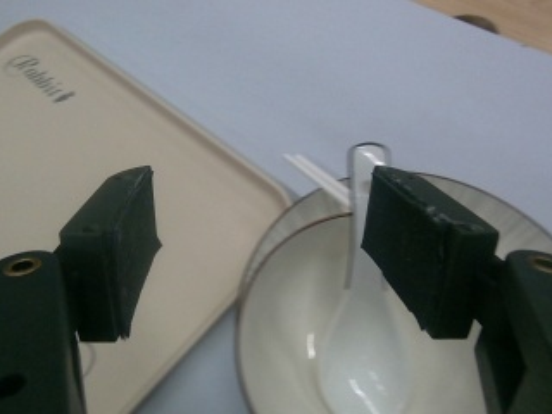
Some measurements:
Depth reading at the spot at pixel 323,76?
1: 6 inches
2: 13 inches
2: 13 inches
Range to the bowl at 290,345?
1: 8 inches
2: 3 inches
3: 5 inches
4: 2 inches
1: 8 inches
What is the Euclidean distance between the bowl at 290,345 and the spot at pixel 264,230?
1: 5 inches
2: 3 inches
2: 3 inches
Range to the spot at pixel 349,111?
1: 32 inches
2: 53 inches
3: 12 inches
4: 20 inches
3: 12 inches
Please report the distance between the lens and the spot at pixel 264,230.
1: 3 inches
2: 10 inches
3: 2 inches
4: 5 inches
2: 10 inches
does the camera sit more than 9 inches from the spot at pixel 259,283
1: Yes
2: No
2: No
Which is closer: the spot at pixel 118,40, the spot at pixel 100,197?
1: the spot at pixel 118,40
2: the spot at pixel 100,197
2: the spot at pixel 100,197
